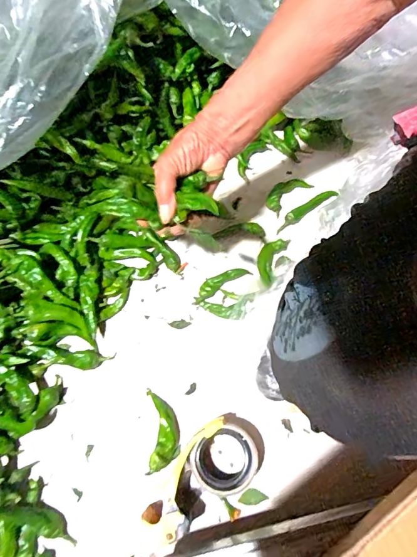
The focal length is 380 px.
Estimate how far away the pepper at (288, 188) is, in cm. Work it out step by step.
Edge pixels: (269, 209), (303, 180)
True size ≈ 7.5 cm
Size in pixels = √((303 - 269)² + (209 - 180)²) = 45 px
Distance from the camera = focal length · true size / size in pixels = 380 · 7.5 / 45 = 63.3 cm
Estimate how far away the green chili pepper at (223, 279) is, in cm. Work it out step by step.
Edge pixels: (196, 302), (248, 270)
True size ≈ 9.5 cm
Size in pixels = √((248 - 196)² + (302 - 270)²) = 61 px
Distance from the camera = focal length · true size / size in pixels = 380 · 9.5 / 61 = 59.2 cm
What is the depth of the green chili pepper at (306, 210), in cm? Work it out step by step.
Edge pixels: (277, 232), (335, 191)
True size ≈ 11.7 cm
Size in pixels = √((335 - 277)² + (232 - 191)²) = 71 px
Distance from the camera = focal length · true size / size in pixels = 380 · 11.7 / 71 = 62.6 cm
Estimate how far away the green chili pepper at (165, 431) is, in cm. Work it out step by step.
Edge pixels: (150, 390), (151, 474)
True size ≈ 11.8 cm
Size in pixels = √((151 - 150)² + (474 - 390)²) = 84 px
Distance from the camera = focal length · true size / size in pixels = 380 · 11.8 / 84 = 53.4 cm
